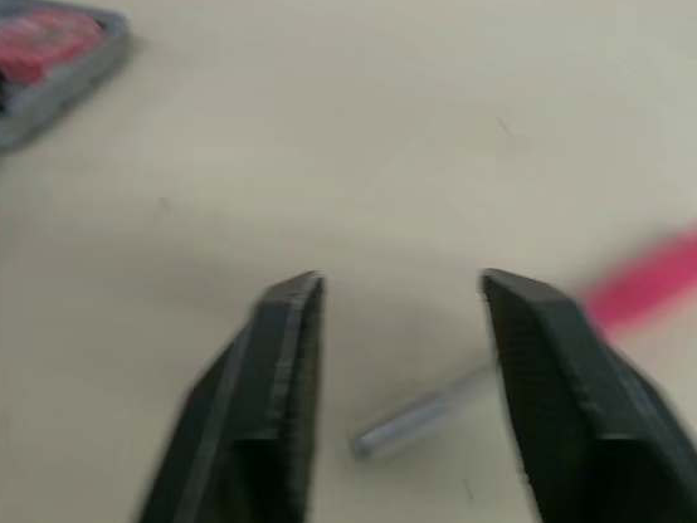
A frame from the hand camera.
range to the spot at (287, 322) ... 7 cm
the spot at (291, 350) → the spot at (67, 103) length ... 25 cm
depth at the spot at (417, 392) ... 13 cm
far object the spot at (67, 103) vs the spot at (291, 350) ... the spot at (67, 103)
